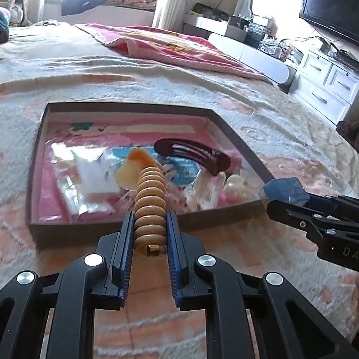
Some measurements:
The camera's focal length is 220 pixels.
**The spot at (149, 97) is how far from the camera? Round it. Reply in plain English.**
The spot at (149, 97) lies at roughly 19 in from the camera.

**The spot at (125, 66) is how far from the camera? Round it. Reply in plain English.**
The spot at (125, 66) lies at roughly 22 in from the camera.

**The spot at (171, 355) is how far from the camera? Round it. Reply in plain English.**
The spot at (171, 355) lies at roughly 5 in from the camera.

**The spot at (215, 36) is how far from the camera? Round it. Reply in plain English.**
The spot at (215, 36) lies at roughly 81 in from the camera.

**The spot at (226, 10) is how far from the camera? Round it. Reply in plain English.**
The spot at (226, 10) lies at roughly 94 in from the camera.

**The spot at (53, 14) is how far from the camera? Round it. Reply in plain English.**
The spot at (53, 14) lies at roughly 67 in from the camera.

